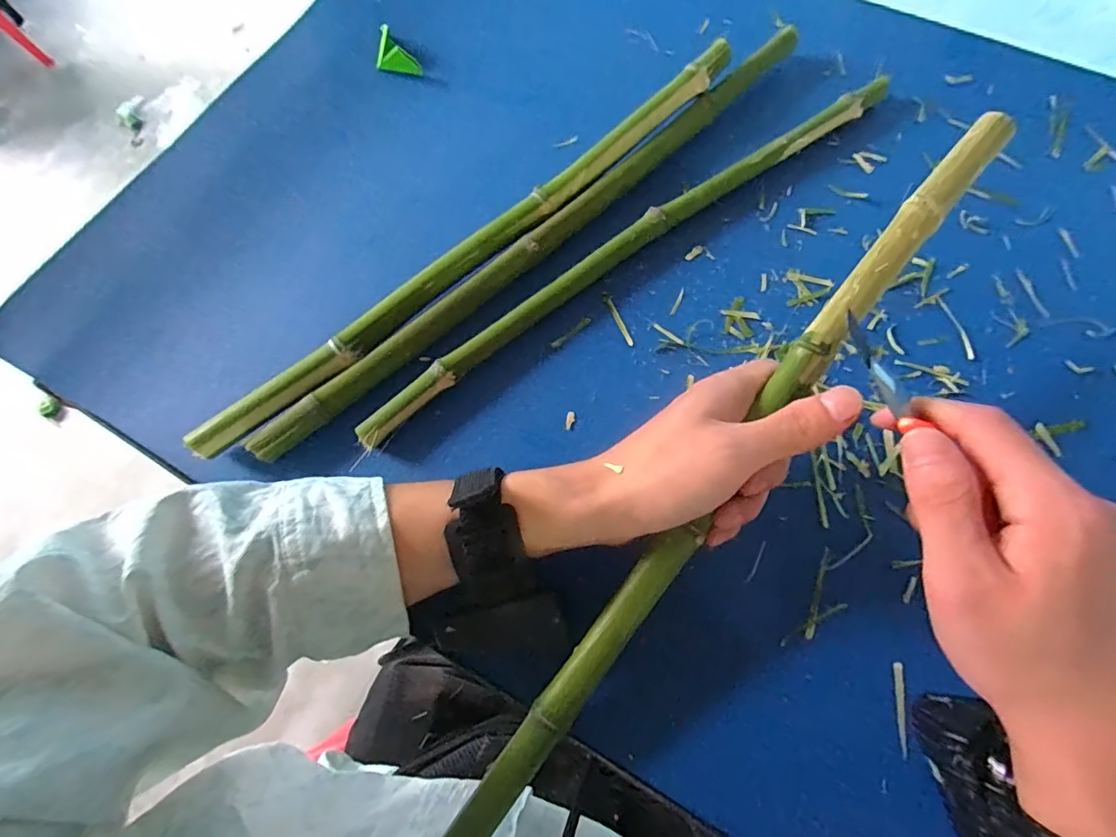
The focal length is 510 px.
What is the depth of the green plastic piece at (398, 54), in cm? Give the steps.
Opposite edges: (386, 24), (386, 72)
True size ≈ 4.1 cm
Size in the image = 72 - 24 = 48 px
Depth = focal length * true size / size in the image = 510 * 4.1 / 48 = 43.6 cm
